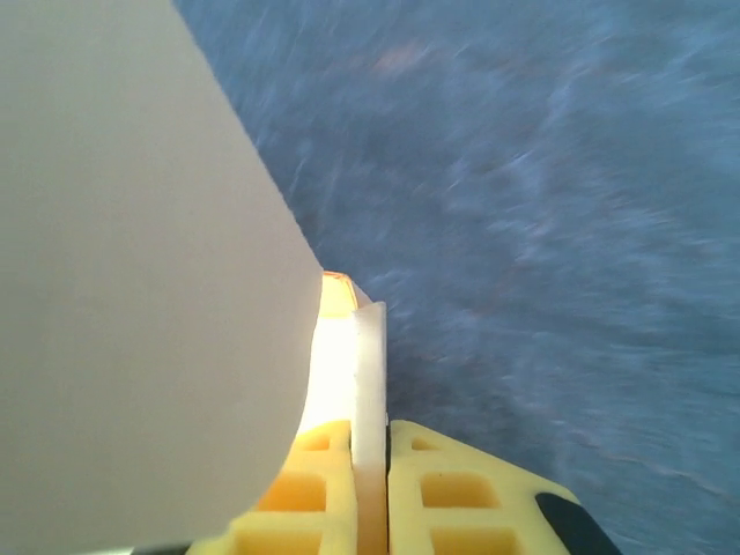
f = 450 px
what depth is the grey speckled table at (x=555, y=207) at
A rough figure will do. 15 cm
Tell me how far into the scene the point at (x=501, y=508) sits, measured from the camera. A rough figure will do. 6 cm
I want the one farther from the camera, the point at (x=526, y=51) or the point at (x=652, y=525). the point at (x=526, y=51)
